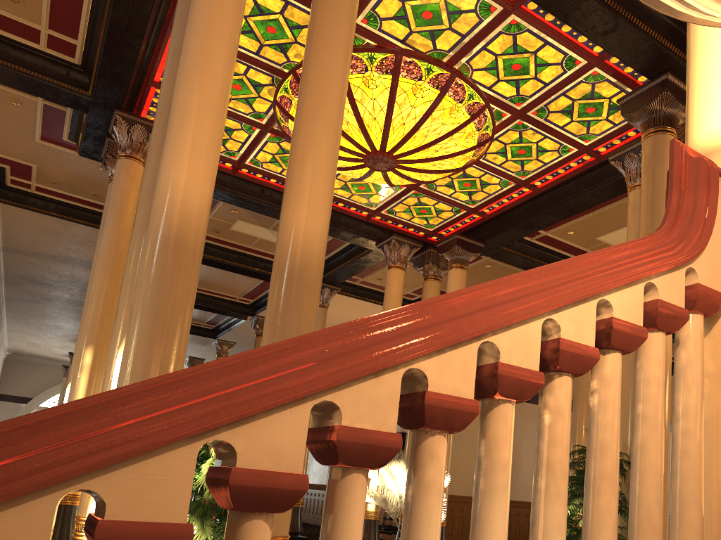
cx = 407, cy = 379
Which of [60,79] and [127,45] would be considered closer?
[127,45]

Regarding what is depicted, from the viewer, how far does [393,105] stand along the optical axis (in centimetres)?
731

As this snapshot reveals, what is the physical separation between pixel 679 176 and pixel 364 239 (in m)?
10.5

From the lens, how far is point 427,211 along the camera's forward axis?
10849 mm

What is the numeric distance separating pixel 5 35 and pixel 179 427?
29.6 ft

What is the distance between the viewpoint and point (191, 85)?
3875 millimetres

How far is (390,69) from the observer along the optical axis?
6993mm

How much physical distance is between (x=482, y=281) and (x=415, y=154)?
20.7 feet

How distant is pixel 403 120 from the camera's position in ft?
24.6

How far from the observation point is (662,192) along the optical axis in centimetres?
653

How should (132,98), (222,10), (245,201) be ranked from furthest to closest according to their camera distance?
(245,201) > (132,98) > (222,10)

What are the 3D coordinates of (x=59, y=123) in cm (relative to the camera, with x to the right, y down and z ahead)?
(-523, -380, 908)

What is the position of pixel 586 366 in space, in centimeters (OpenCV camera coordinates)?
(31, -2, 107)

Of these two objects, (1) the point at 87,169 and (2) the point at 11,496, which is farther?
(1) the point at 87,169

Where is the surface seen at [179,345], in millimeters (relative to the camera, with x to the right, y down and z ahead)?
(-1378, -201, 3679)

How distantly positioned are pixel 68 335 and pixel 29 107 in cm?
1787

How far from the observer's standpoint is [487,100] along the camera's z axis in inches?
298

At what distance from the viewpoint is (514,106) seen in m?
7.76

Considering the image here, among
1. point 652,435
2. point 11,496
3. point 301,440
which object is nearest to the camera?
point 11,496

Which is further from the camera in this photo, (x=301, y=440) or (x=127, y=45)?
(x=127, y=45)

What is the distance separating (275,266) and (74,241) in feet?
40.5

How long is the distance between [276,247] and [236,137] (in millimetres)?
5700

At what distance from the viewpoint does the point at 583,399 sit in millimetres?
12509
